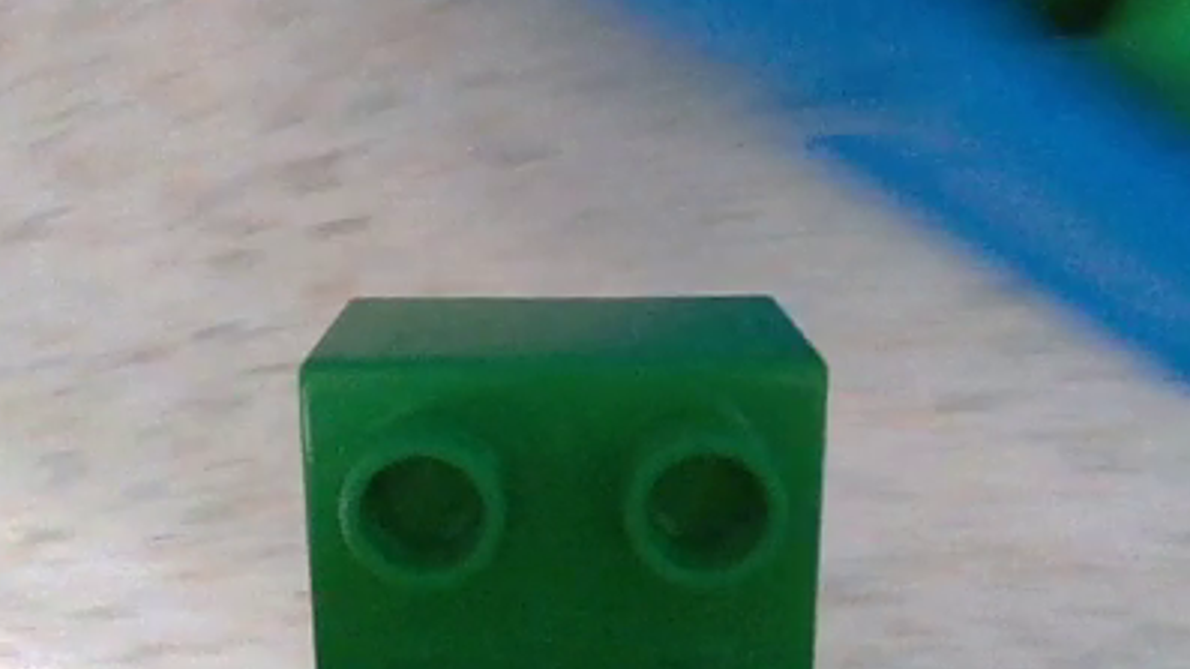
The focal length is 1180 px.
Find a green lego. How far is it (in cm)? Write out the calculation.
Position in the image: (562, 496)
Edges: (319, 660), (810, 660)
Size in the image = 810 - 319 = 491 px
Physical size ≈ 3.0 cm
Depth = focal length · physical size / size in the image = 1180 · 3.0 / 491 = 7.2 cm
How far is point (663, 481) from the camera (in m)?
0.071
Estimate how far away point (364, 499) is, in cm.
6.9
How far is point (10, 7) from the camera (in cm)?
14.6
